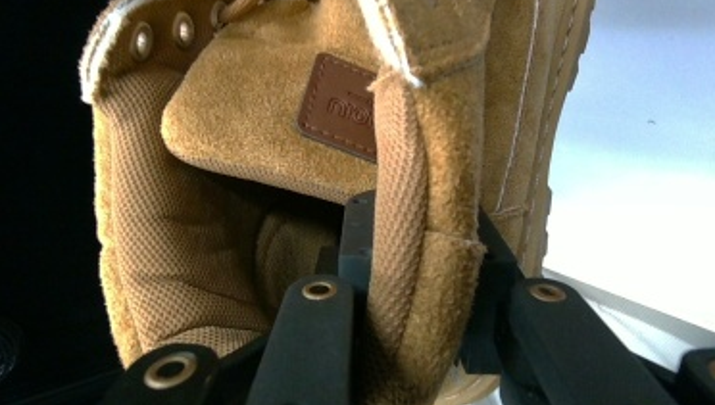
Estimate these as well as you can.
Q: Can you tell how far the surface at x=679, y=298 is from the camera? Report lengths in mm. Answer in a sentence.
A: The camera is separated from the surface at x=679, y=298 by 294 millimeters.
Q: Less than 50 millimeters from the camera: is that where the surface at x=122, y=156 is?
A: No
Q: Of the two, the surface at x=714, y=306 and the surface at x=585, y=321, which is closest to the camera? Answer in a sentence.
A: In the depth comparison of the surface at x=714, y=306 and the surface at x=585, y=321, the closer one is the surface at x=585, y=321.
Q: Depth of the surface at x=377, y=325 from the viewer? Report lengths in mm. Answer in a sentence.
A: The z-distance from the camera to the surface at x=377, y=325 is 73 millimeters.
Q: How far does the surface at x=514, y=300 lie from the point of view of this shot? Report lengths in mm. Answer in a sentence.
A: The surface at x=514, y=300 has a depth from the camera of 72 millimeters.
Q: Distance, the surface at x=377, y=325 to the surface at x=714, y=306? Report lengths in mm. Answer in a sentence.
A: The real-world distance between the surface at x=377, y=325 and the surface at x=714, y=306 is approximately 325 millimeters.
